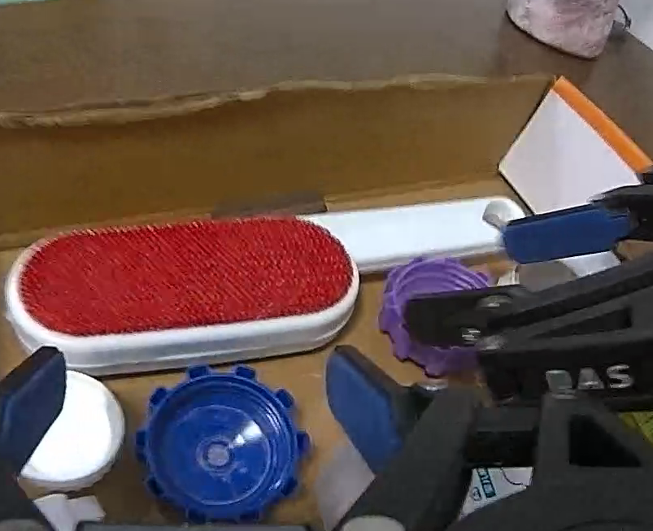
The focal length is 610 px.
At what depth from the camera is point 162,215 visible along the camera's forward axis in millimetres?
248

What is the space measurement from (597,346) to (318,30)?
0.36m

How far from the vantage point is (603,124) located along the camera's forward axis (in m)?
0.28

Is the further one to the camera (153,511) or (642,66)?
(642,66)

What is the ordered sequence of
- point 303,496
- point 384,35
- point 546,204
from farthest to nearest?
point 384,35 > point 546,204 > point 303,496

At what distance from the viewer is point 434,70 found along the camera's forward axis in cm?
42.9

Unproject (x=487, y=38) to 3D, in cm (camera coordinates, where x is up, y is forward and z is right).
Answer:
(19.4, 49.8, 14.9)

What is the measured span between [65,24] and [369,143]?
0.785 ft

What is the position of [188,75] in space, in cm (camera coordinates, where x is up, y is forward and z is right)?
(11.6, 35.0, -8.2)

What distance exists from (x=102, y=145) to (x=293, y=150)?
0.269 ft

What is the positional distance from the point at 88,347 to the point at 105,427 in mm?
27

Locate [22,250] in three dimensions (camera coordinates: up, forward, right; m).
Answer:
(0.005, 0.225, -0.123)

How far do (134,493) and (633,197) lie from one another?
197 millimetres

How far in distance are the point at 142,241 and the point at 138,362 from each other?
4.5cm

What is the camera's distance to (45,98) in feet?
1.00

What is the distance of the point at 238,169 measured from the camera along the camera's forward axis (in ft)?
0.82

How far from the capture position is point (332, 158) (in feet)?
0.89

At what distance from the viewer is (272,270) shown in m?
0.22

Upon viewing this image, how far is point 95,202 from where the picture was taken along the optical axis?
22.9cm

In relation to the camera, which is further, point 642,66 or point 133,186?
point 642,66

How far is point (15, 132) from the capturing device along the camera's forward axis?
0.19 m

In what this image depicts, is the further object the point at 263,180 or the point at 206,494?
the point at 263,180

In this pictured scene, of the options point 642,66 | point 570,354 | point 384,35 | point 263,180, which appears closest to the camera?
point 570,354
